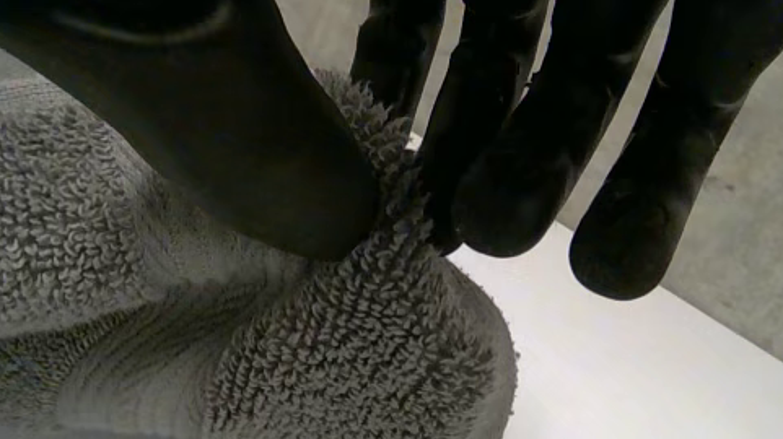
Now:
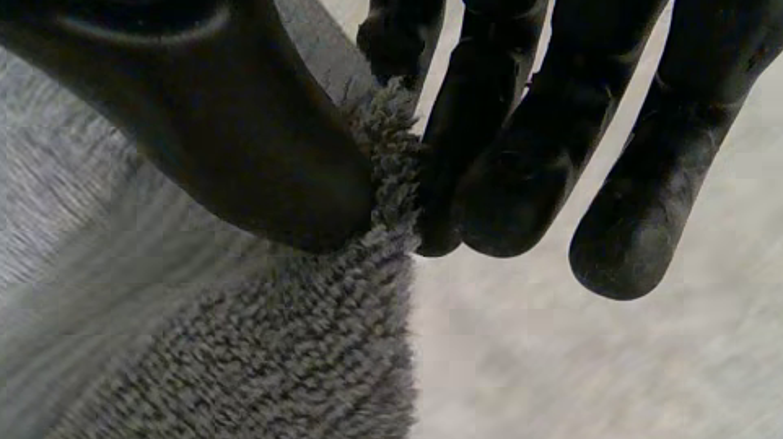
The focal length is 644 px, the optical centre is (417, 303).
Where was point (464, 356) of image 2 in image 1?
hidden
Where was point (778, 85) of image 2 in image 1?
out of view
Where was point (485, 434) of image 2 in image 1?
[733, 221]
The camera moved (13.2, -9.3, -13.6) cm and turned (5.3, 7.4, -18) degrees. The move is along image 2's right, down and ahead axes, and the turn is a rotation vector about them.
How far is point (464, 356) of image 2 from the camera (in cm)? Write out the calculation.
Match in image 1: hidden, so can't triangulate
Depth by eye ≈ 74.1 cm
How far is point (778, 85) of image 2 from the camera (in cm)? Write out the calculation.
Match in image 1: out of view, so can't triangulate
Depth by eye ≈ 58.3 cm
